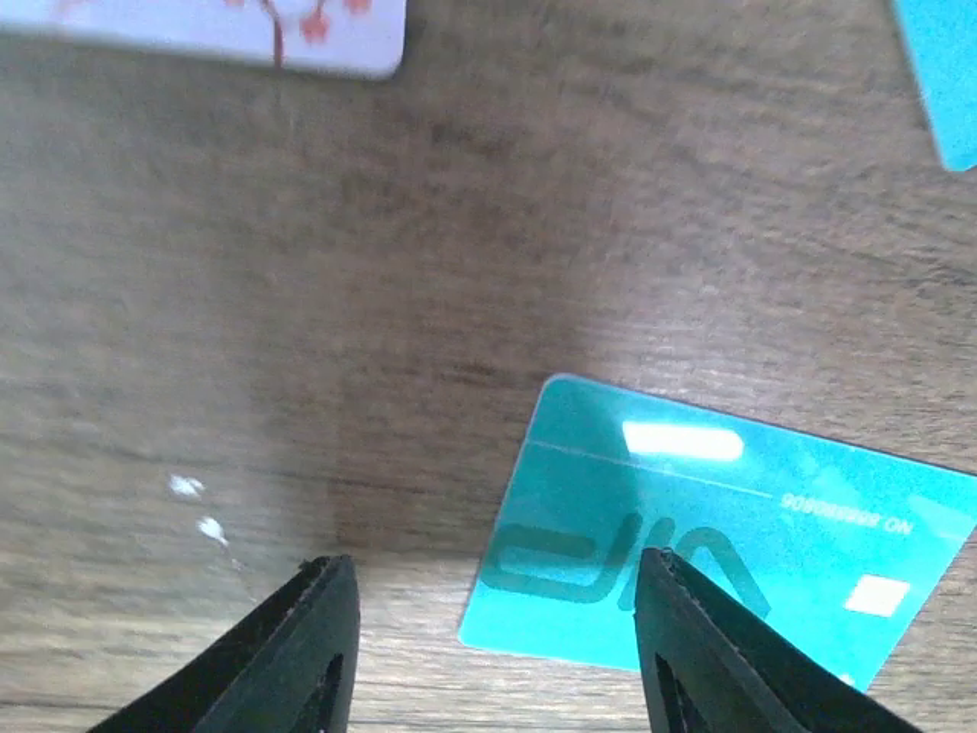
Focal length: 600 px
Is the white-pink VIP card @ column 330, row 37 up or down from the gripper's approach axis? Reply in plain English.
It's up.

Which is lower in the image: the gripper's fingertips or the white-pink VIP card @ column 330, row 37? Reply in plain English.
The gripper's fingertips are lower in the image.

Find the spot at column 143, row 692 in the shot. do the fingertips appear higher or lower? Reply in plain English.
In the shot, the fingertips appear higher than the spot at column 143, row 692.

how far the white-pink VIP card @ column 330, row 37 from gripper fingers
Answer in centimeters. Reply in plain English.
Distance is 8.1 centimetres.

